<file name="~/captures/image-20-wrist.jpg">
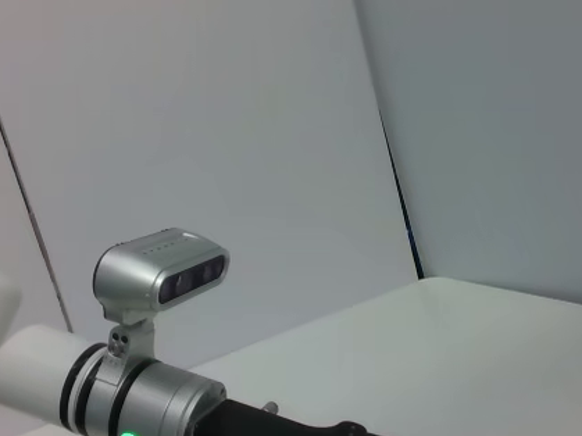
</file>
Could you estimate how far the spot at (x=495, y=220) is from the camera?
87.7 cm.
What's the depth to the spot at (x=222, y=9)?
91.2 cm.
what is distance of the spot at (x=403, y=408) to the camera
65.8 cm.
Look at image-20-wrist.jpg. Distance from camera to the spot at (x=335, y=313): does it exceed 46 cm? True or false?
True.
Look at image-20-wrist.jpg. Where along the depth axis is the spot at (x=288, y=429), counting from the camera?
48.3 cm.
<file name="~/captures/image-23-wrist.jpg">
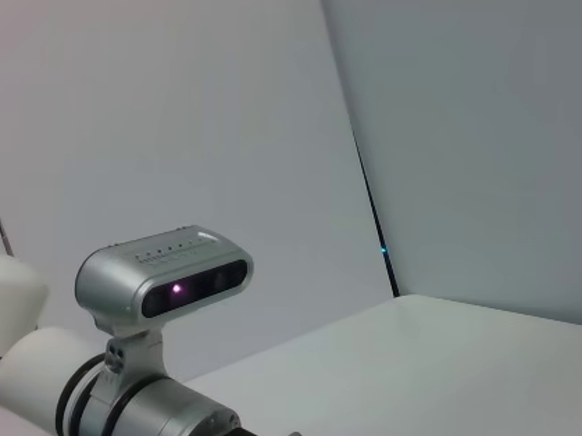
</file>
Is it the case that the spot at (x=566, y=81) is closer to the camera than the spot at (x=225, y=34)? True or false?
True.
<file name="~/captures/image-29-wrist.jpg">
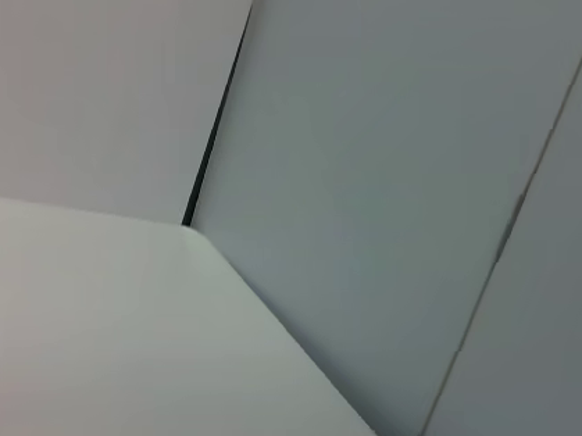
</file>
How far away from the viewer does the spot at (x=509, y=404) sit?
50.2 cm.
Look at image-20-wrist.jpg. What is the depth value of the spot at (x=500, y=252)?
88.5 cm.
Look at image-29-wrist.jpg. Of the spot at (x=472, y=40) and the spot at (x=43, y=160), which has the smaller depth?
The spot at (x=472, y=40).
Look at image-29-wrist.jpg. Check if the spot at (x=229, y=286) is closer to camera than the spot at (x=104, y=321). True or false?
False.
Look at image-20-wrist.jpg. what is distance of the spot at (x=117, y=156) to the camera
87.8 cm.
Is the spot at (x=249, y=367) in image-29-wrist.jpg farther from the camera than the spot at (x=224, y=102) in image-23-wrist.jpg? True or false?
False.
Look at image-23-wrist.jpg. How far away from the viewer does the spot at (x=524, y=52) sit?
73.0 cm.
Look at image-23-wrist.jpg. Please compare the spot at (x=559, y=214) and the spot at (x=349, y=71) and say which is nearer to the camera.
The spot at (x=559, y=214).
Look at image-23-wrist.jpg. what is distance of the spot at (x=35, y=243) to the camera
86.1 cm.
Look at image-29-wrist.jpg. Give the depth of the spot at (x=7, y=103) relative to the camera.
75.0 cm.
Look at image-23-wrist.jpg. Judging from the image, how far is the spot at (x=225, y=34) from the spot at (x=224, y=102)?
7.4 cm.
